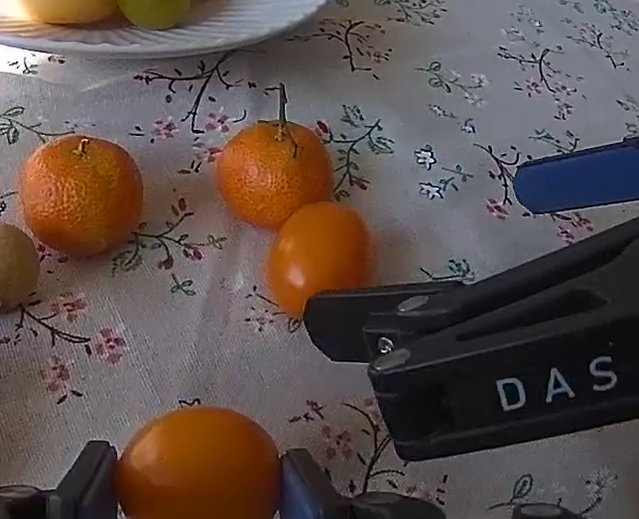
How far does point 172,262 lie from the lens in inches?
8.85

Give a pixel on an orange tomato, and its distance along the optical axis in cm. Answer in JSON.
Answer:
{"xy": [197, 479], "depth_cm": 13.4}

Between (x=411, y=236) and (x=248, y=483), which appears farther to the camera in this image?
(x=411, y=236)

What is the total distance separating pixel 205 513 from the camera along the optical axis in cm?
13.4

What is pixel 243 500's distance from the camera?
136 millimetres

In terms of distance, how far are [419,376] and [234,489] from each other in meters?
0.04

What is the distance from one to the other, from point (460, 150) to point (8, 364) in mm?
192

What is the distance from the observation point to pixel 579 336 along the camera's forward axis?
0.363 feet

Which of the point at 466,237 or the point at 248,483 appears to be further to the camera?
the point at 466,237

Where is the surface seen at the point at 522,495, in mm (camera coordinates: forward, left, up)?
(199, -60, -66)

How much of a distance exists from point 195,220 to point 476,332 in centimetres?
13.4

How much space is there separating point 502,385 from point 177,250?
138 mm

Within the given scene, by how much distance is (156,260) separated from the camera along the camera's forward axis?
0.22m

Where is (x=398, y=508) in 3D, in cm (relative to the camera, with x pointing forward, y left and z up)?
(9.9, -1.2, -3.4)

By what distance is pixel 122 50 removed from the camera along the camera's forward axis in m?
0.22

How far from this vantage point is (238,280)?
0.740 feet

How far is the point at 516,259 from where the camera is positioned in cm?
26.1

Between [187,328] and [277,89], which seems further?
[277,89]
